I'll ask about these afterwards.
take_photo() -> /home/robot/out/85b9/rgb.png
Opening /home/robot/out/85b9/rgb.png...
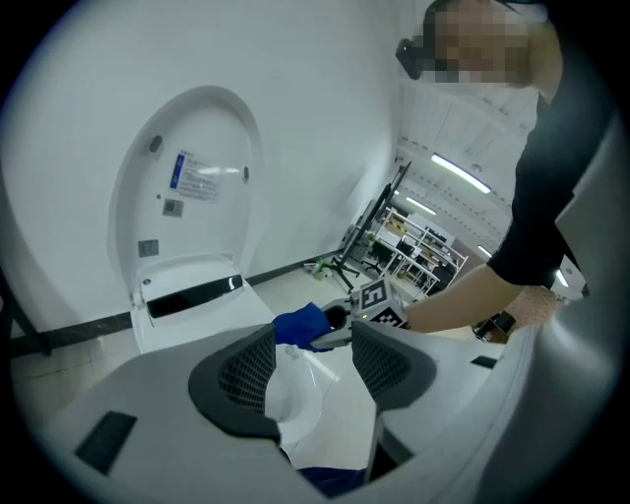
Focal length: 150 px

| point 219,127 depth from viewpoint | 0.28 meters. |
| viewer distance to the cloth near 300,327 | 0.28 meters. |
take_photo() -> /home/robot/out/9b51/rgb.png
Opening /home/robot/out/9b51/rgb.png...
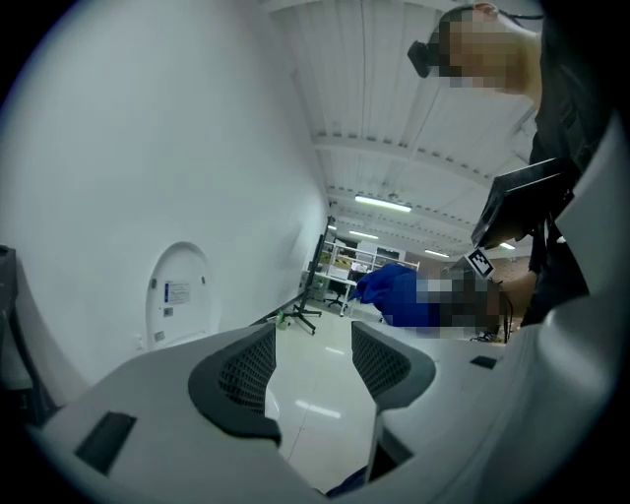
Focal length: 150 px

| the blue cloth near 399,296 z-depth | 0.22 meters. |
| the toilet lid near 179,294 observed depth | 0.52 meters. |
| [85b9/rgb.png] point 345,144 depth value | 1.14 meters. |
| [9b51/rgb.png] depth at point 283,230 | 1.93 meters. |
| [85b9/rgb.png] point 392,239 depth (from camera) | 2.87 meters. |
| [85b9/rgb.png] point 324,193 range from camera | 1.37 meters. |
